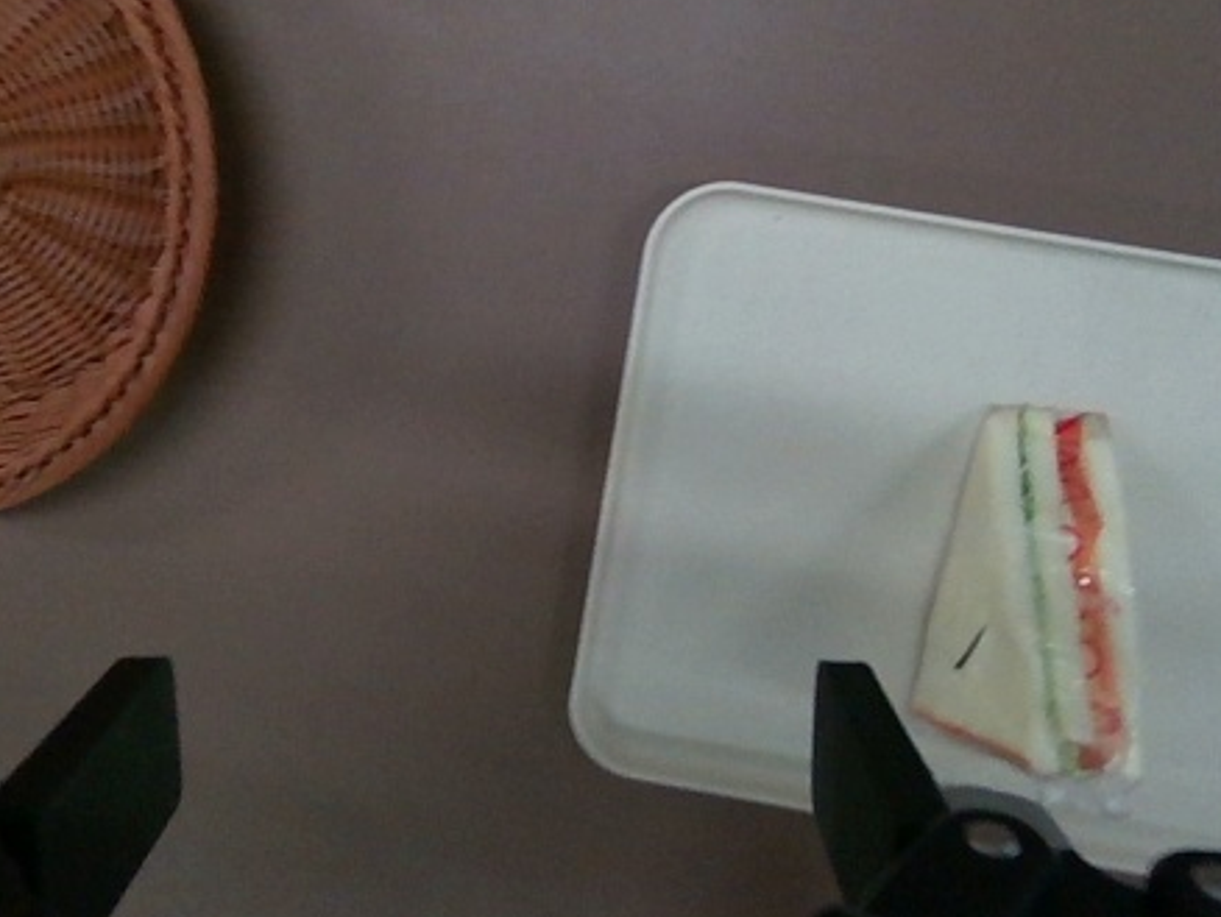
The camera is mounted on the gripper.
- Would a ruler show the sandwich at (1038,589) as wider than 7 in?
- No
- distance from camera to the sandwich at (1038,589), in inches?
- Depth: 16.5 in.
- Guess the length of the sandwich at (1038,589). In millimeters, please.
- Around 140 mm, longest side.
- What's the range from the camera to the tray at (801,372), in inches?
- Around 18.0 in.
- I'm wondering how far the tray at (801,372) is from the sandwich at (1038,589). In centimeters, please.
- Around 12.5 cm, point to point.
